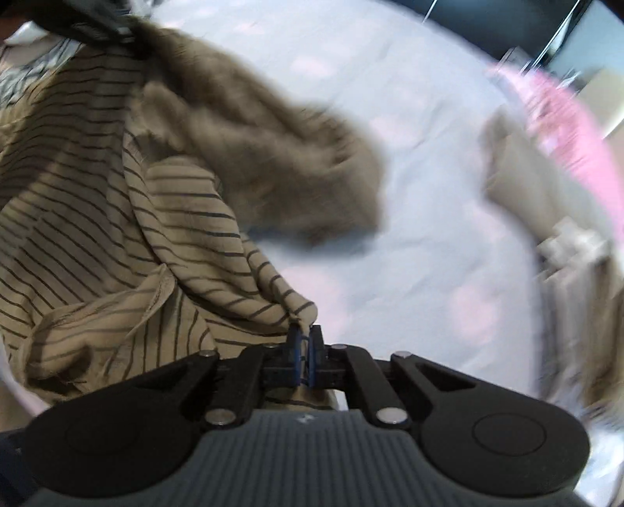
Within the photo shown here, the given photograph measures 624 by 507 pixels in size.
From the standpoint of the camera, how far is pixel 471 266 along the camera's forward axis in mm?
302

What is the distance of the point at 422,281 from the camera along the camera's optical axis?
273 millimetres

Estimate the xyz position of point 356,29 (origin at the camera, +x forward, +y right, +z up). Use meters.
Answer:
(0.549, 0.116, 0.593)

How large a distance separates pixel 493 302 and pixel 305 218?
0.241 m

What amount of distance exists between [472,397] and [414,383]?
16mm

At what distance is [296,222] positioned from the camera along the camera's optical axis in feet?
0.765

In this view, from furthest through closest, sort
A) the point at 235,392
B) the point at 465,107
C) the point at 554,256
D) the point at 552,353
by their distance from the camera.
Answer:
the point at 465,107, the point at 554,256, the point at 552,353, the point at 235,392

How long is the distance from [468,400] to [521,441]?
1.8cm

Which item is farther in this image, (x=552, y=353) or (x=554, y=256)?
(x=554, y=256)

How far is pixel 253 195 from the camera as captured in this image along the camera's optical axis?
8.44 inches

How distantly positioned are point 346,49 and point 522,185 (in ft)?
1.355

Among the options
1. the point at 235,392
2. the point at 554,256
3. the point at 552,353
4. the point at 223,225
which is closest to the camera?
the point at 235,392

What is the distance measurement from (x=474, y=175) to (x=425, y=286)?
0.237 metres

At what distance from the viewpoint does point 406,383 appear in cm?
7.2

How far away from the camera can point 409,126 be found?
0.386 meters

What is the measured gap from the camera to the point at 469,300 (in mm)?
282

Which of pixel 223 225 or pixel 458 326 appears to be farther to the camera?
pixel 458 326

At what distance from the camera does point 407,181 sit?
0.328 m

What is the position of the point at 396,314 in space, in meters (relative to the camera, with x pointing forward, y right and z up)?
(0.250, 0.076, -0.044)

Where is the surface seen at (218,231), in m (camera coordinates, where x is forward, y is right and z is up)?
(0.163, -0.053, 0.020)

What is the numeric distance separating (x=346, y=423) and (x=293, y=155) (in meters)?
0.179

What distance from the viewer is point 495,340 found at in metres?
0.271
